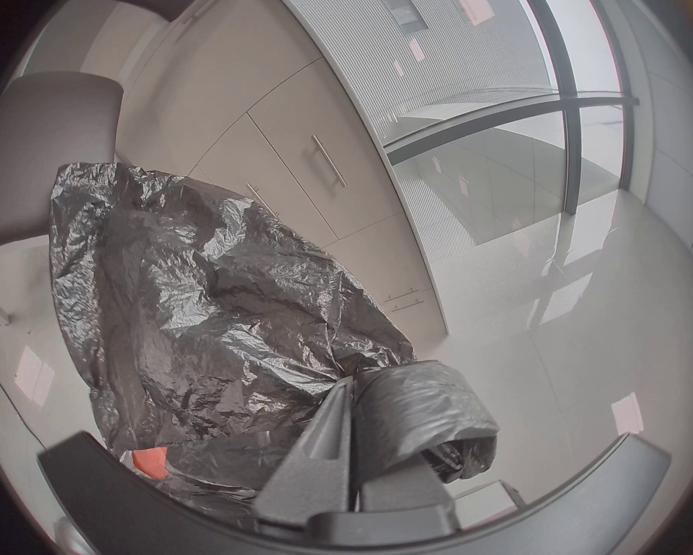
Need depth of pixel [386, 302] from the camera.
32.8 inches

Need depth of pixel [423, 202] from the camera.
41.1 inches

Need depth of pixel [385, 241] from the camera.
24.4 inches

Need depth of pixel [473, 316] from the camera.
38.1 inches

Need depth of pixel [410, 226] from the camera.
22.7 inches

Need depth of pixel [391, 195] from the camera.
20.2 inches

